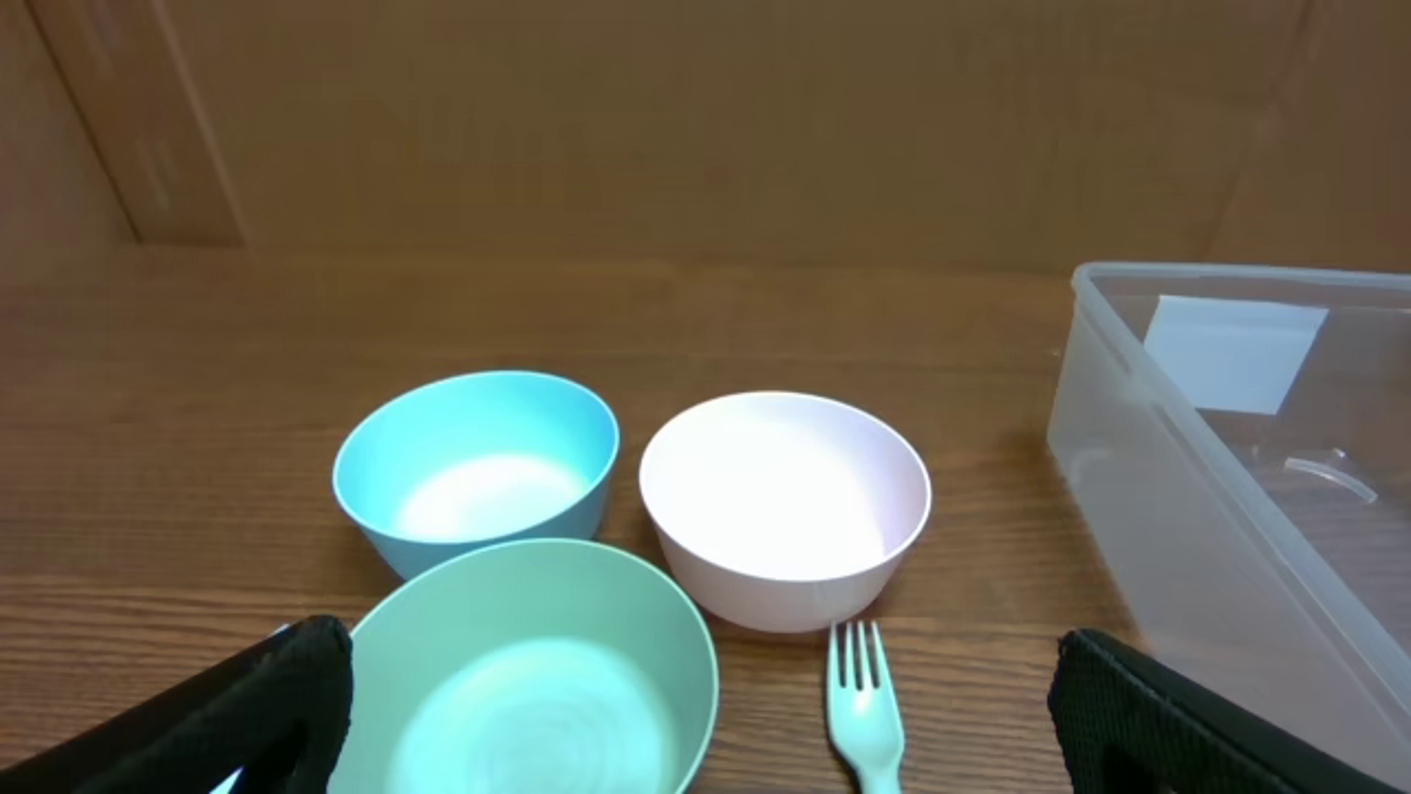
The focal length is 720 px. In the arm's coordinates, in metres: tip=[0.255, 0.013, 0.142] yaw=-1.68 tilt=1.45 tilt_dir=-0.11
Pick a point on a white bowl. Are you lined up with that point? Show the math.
White bowl: pixel (785, 484)
Where the gripper would land, going straight down: below the picture
Error right in the picture ≈ 0.041 m
Error up in the picture ≈ 0.205 m
Picture right, in the arm's axes = (cos(yaw), sin(yaw)) = (cos(-1.68), sin(-1.68)) = (-0.109, -0.994)
Picture up, in the arm's axes = (-sin(yaw), cos(yaw)) = (0.994, -0.109)
Move = error right × picture right + error up × picture up = 0.041 × (-0.109, -0.994) + 0.205 × (0.994, -0.109) = (0.199, -0.063) m
Target = tip + move = (0.255, 0.013) + (0.199, -0.063) = (0.454, -0.050) m
Distance to move = √(0.199² + (-0.063)²) = 0.209 m
Lined up (within 0.02 m)? 0.209 ≥ 0.02, so no
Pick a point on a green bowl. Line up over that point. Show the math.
Green bowl: pixel (536, 673)
Where the gripper would land, going straight down: below the picture
Error right in the picture ≈ -0.059 m
Error up in the picture ≈ 0.103 m
Picture right, in the arm's axes = (cos(yaw), sin(yaw)) = (cos(-1.68), sin(-1.68)) = (-0.109, -0.994)
Picture up, in the arm's axes = (-sin(yaw), cos(yaw)) = (0.994, -0.109)
Move = error right × picture right + error up × picture up = -0.059 × (-0.109, -0.994) + 0.103 × (0.994, -0.109) = (0.109, 0.047) m
Target = tip + move = (0.255, 0.013) + (0.109, 0.047) = (0.364, 0.060) m
Distance to move = √(0.109² + 0.047²) = 0.119 m
Lined up before moving (within 0.02 m)? 0.119 ≥ 0.02, so no
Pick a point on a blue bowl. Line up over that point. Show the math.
Blue bowl: pixel (472, 466)
Where the gripper would land, going straight down: below the picture
Error right in the picture ≈ -0.115 m
Error up in the picture ≈ 0.221 m
Picture right, in the arm's axes = (cos(yaw), sin(yaw)) = (cos(-1.68), sin(-1.68)) = (-0.109, -0.994)
Picture up, in the arm's axes = (-sin(yaw), cos(yaw)) = (0.994, -0.109)
Move = error right × picture right + error up × picture up = -0.115 × (-0.109, -0.994) + 0.221 × (0.994, -0.109) = (0.232, 0.090) m
Target = tip + move = (0.255, 0.013) + (0.232, 0.090) = (0.487, 0.103) m
Distance to move = √(0.232² + 0.090²) = 0.249 m
Lined up before moving (within 0.02 m)? 0.249 ≥ 0.02, so no
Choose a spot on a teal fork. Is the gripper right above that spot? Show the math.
Teal fork: pixel (865, 715)
Where the gripper would land, going straight down: below the picture
Error right in the picture ≈ 0.058 m
Error up in the picture ≈ 0.086 m
Picture right, in the arm's axes = (cos(yaw), sin(yaw)) = (cos(-1.68), sin(-1.68)) = (-0.109, -0.994)
Picture up, in the arm's axes = (-sin(yaw), cos(yaw)) = (0.994, -0.109)
Move = error right × picture right + error up × picture up = 0.058 × (-0.109, -0.994) + 0.086 × (0.994, -0.109) = (0.079, -0.067) m
Target = tip + move = (0.255, 0.013) + (0.079, -0.067) = (0.334, -0.054) m
Distance to move = √(0.079² + (-0.067)²) = 0.104 m
Lined up (within 0.02 m)? 0.104 ≥ 0.02, so no
